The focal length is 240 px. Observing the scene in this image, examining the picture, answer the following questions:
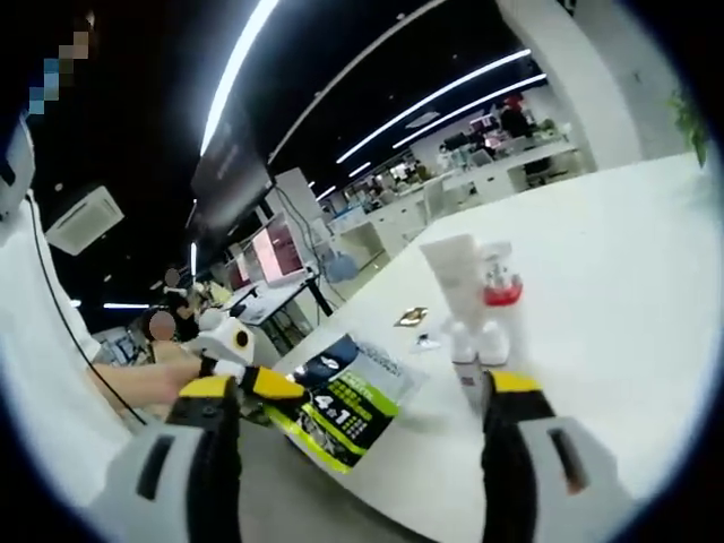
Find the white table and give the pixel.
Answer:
(634, 260)

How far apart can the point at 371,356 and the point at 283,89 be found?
3.166m

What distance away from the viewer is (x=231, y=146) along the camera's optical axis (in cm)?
60.6

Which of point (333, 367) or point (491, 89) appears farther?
point (491, 89)

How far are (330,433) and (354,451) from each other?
2.6 centimetres

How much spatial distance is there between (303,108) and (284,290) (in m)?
3.165

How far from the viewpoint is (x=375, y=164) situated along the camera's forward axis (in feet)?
17.030

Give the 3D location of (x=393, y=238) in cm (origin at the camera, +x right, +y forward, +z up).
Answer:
(42.2, 300.1, 41.1)

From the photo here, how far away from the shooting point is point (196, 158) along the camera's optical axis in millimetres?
2310

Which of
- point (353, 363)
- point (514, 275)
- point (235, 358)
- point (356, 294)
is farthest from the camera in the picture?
point (356, 294)

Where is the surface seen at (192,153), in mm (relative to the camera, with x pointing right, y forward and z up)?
(-2107, 2169, 1476)

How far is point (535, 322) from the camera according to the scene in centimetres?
27.4

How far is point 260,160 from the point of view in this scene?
0.566 metres

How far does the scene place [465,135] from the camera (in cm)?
411.2

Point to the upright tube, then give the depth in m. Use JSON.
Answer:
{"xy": [463, 277], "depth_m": 0.225}

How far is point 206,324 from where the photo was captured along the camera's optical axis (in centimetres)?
26.7

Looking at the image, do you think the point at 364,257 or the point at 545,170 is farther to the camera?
the point at 364,257

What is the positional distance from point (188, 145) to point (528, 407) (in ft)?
10.658

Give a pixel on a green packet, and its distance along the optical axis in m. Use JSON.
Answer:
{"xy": [345, 401], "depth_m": 0.193}

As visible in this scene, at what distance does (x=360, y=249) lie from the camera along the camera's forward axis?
4065mm
